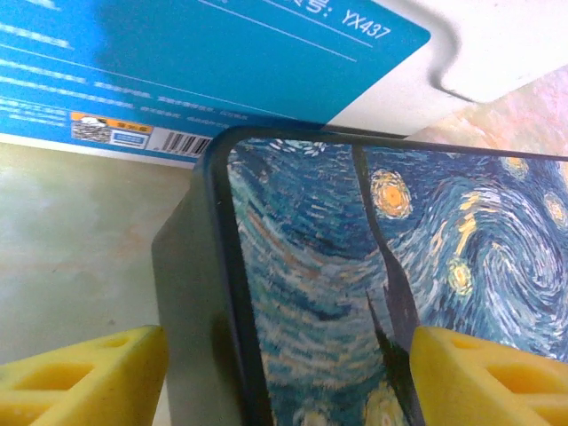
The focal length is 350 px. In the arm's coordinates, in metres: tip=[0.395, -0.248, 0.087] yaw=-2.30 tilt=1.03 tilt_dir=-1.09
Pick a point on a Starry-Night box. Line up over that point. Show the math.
Starry-Night box: pixel (355, 266)
Where the gripper would land: (288, 321)
Offset right in the image ≈ 0.010 m
Offset up in the image ≈ 0.013 m
Image right, in the arm's axes = (cos(yaw), sin(yaw)) = (cos(-2.30), sin(-2.30)) = (-0.666, -0.746)
Image up, in the arm's axes = (-sin(yaw), cos(yaw)) = (0.746, -0.666)
Move = offset right × image right + offset up × image up = 0.010 × (-0.666, -0.746) + 0.013 × (0.746, -0.666) = (0.003, -0.016) m
Target = tip + move = (0.395, -0.248) + (0.003, -0.016) = (0.398, -0.264) m
Length of the move = √(0.003² + (-0.016)²) = 0.016 m
Lined up before moving (within 0.02 m)? 0.016 < 0.02, so yes
